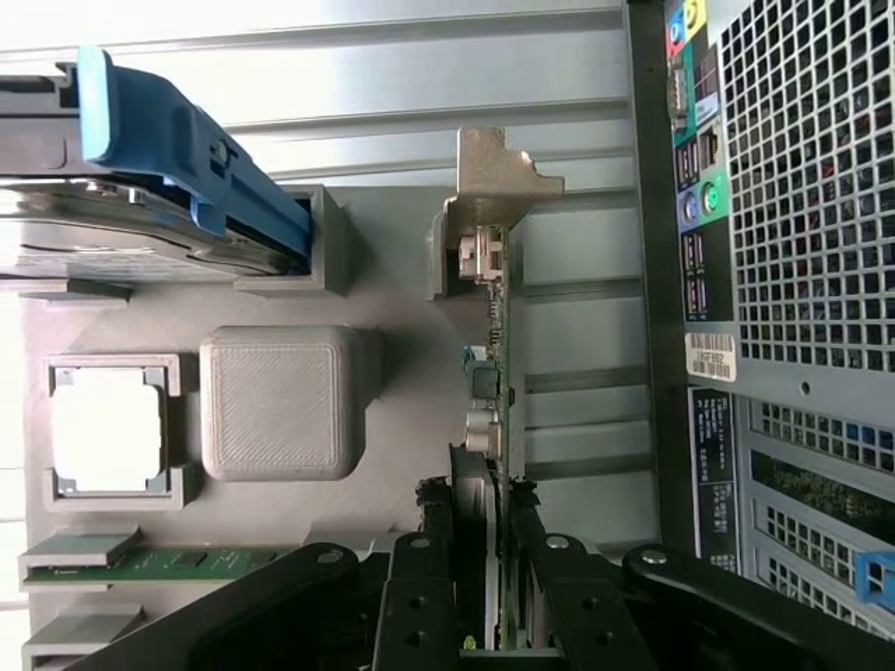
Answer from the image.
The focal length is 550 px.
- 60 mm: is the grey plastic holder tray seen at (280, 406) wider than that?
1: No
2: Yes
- 1
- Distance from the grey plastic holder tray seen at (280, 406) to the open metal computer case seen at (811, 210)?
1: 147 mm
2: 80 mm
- 1
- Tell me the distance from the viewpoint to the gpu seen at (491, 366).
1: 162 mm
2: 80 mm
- 1
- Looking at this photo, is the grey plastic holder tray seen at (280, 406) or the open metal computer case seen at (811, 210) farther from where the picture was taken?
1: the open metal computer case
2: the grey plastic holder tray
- 1
